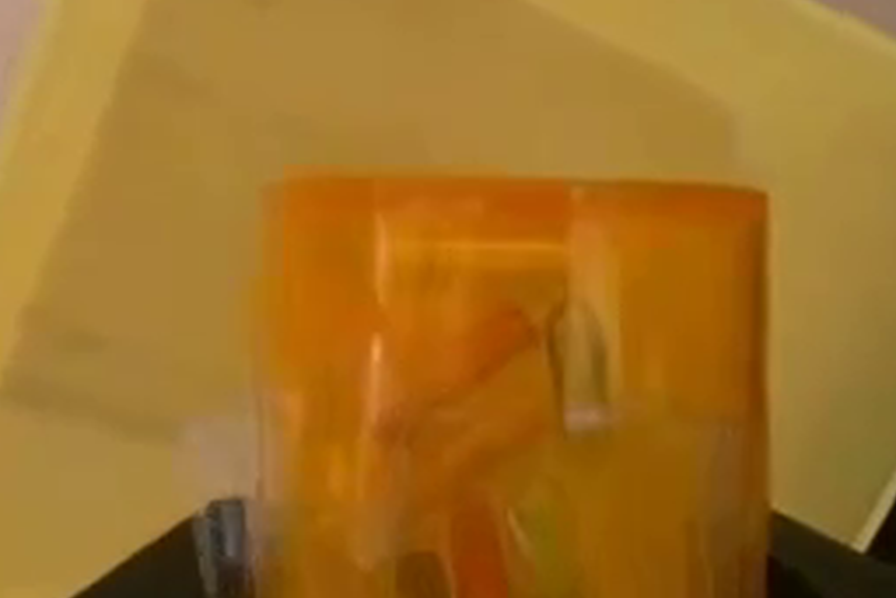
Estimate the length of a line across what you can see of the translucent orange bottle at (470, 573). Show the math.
Physical span: about 4.0 cm
Endpoints: (253, 573), (761, 573)
Apparent span = 761 - 253 = 508 px
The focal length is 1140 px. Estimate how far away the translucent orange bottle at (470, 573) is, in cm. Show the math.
Depth = focal length * physical span / apparent span = 1140 * 4.0 / 508 = 9.0 cm
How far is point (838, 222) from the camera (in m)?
0.209
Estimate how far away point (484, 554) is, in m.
0.087
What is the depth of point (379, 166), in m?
0.194
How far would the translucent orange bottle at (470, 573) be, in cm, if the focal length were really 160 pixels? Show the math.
Depth = focal length * physical span / apparent span = 160 * 4.0 / 508 = 1.3 cm
